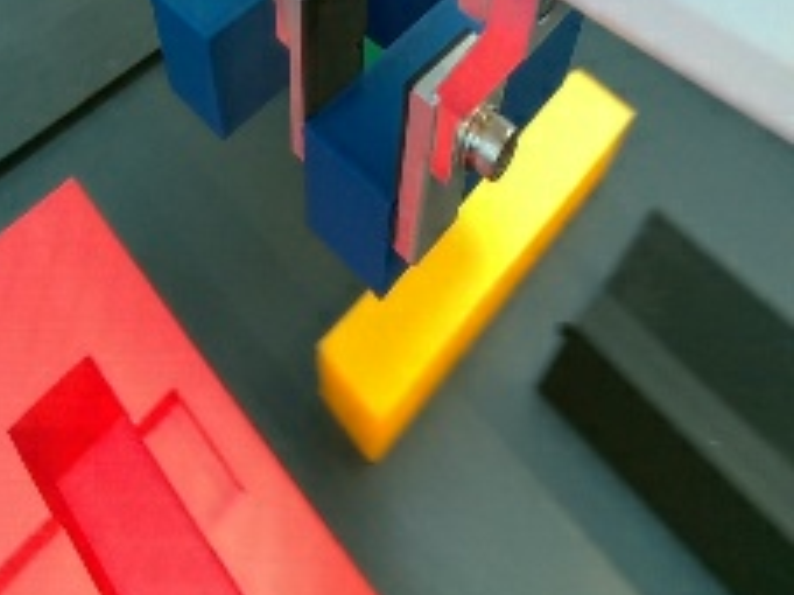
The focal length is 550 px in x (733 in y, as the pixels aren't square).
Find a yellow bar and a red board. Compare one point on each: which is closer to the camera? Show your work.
Yellow bar: pixel (383, 362), depth ≈ 23.0 cm
Red board: pixel (29, 544), depth ≈ 18.3 cm
Compare the depths: 18.3 < 23.0
Answer: red board
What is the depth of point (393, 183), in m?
0.140
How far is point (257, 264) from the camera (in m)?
0.294
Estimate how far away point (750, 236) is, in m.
0.312
